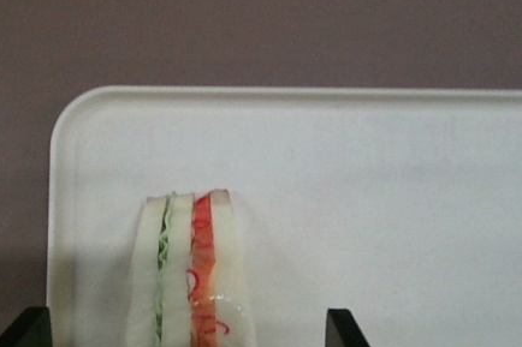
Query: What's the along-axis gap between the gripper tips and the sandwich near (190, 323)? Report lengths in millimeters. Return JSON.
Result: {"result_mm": 31}
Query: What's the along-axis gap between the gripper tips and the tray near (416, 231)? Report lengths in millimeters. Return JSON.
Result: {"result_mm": 105}
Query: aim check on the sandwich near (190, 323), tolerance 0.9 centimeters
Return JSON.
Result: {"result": false}
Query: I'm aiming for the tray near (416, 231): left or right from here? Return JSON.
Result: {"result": "right"}
